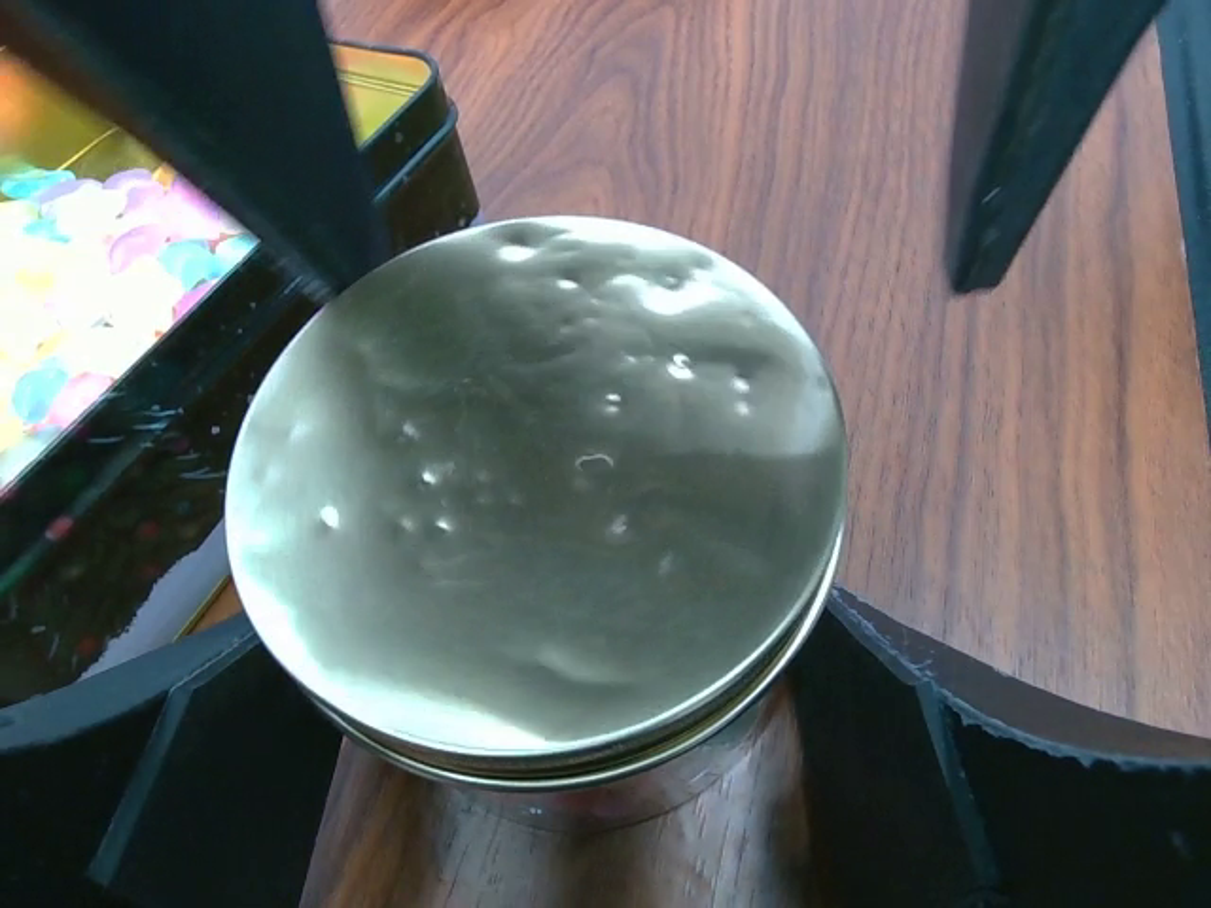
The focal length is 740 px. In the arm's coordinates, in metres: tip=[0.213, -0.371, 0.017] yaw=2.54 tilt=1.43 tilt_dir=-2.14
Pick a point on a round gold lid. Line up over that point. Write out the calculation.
Round gold lid: at (536, 483)
Going straight down, the gripper lands at: (577, 581)
Offset right in the picture: about 0.007 m, after correcting for the viewing angle (in raw pixels, the point is left of the landing spot)
Offset up in the picture: about -0.013 m, after correcting for the viewing angle (in raw pixels, the point is above the landing spot)
Picture right, in the arm's axes = (cos(yaw), sin(yaw)) = (cos(2.54), sin(2.54)) = (-0.824, 0.566)
Picture up, in the arm's axes = (-sin(yaw), cos(yaw)) = (-0.566, -0.824)
Move = offset right * picture right + offset up * picture up = 0.007 * (-0.824, 0.566) + (-0.013) * (-0.566, -0.824) = (0.002, 0.015) m
Target = tip + move = (0.213, -0.371) + (0.002, 0.015) = (0.215, -0.356) m
Distance to move = sqrt(0.002^2 + 0.015^2) = 0.015 m
Already lined up (within 0.02 m)? 0.015 < 0.02, so yes
